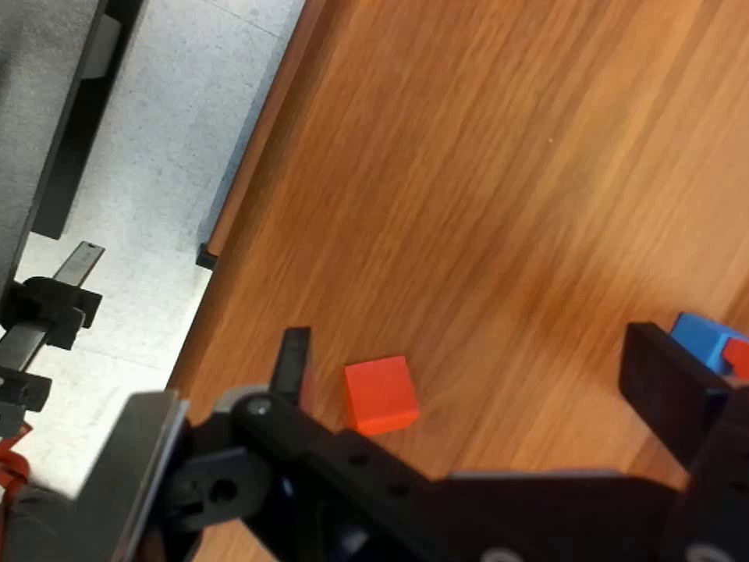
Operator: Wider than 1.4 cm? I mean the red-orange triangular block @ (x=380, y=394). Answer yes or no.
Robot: yes
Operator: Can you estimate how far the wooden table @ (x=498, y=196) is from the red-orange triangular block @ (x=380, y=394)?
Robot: roughly 10.2 cm
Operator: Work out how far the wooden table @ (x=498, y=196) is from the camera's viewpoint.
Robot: roughly 25.0 cm
